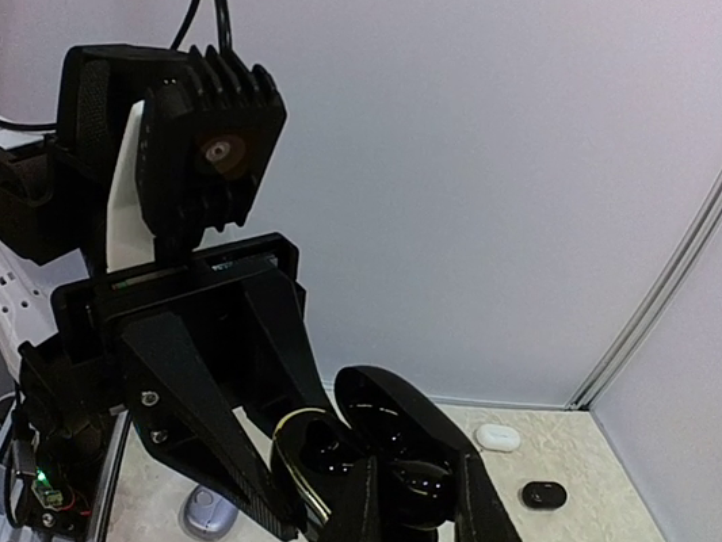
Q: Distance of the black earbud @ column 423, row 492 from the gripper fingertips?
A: 0.005 metres
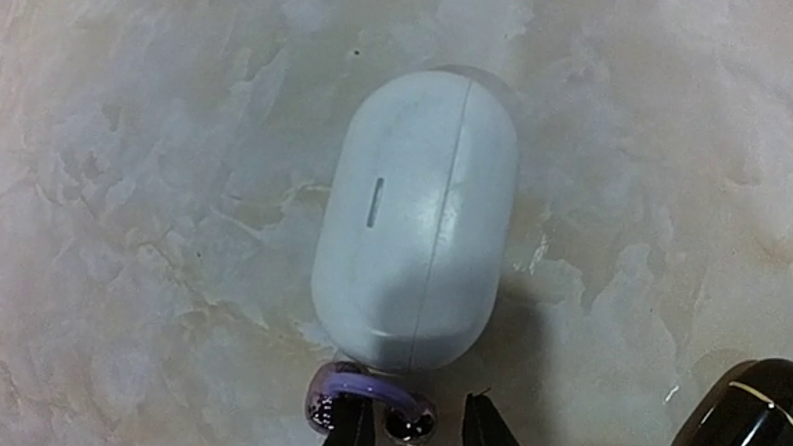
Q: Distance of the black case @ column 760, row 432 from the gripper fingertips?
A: 0.080 metres
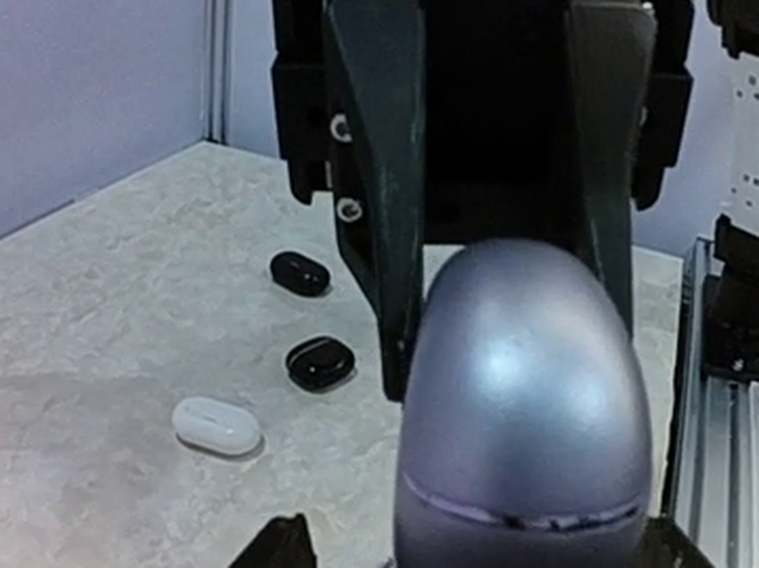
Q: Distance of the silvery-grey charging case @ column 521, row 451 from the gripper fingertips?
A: 0.042 metres
